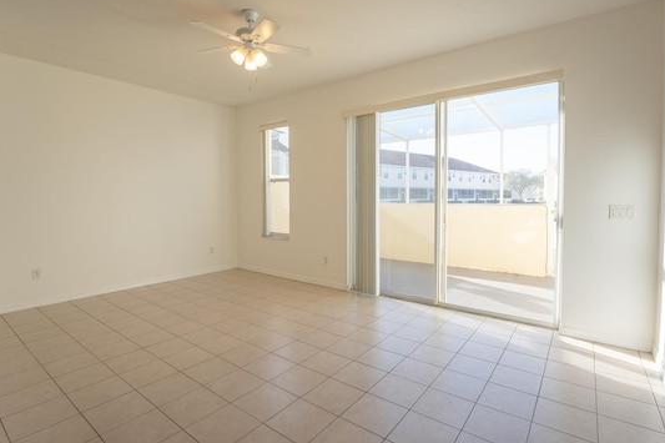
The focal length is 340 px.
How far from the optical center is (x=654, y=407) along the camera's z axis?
2.09 meters

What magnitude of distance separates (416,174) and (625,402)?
2.74 m

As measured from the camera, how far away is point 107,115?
4512mm

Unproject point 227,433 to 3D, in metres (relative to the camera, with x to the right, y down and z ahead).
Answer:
(-0.57, 1.16, 1.92)

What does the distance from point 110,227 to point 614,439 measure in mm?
5378

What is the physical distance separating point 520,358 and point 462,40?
2.95 metres

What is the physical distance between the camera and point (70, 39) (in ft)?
10.8

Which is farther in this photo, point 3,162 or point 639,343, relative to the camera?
point 3,162

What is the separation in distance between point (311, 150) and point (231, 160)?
6.07 ft

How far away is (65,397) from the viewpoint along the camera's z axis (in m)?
2.27

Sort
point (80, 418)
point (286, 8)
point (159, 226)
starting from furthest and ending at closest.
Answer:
point (159, 226), point (286, 8), point (80, 418)

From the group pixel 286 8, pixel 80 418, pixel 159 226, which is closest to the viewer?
pixel 80 418

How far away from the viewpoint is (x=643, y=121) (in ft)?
8.75

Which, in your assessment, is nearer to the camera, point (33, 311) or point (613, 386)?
point (613, 386)

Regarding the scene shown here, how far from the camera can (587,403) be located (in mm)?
2137

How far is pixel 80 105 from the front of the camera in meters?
4.27

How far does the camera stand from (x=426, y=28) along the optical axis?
3.06 metres

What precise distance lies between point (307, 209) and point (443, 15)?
3.02 metres

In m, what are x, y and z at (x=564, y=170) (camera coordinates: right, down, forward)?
(2.08, -0.46, 3.01)

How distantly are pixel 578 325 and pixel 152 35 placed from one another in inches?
187

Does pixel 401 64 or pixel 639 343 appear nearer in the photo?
pixel 639 343

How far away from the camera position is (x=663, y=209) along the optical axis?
8.39 feet

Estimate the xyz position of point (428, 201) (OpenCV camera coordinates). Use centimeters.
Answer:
(114, -24, 400)
